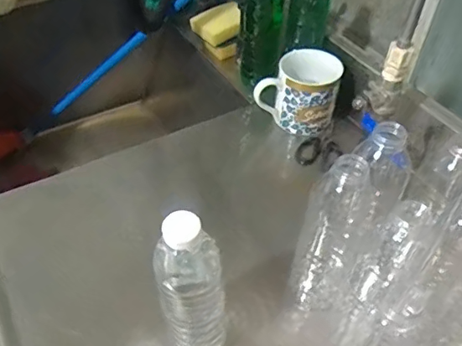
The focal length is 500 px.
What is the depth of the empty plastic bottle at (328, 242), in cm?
51.8
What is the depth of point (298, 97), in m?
0.720
